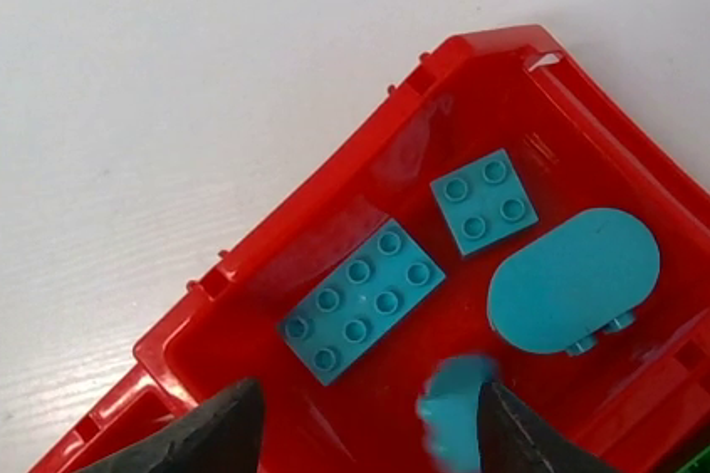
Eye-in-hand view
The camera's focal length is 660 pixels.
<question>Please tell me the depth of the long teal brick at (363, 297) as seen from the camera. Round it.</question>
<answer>That's 10 in.</answer>
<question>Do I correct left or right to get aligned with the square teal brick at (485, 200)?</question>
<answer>Pretty sure it's right.</answer>
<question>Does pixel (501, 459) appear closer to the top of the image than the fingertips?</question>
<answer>No.</answer>
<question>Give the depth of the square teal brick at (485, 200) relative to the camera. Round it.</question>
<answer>Close to 10 in.</answer>
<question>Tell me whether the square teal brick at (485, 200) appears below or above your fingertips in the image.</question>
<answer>In the image, the square teal brick at (485, 200) is above the fingertips.</answer>
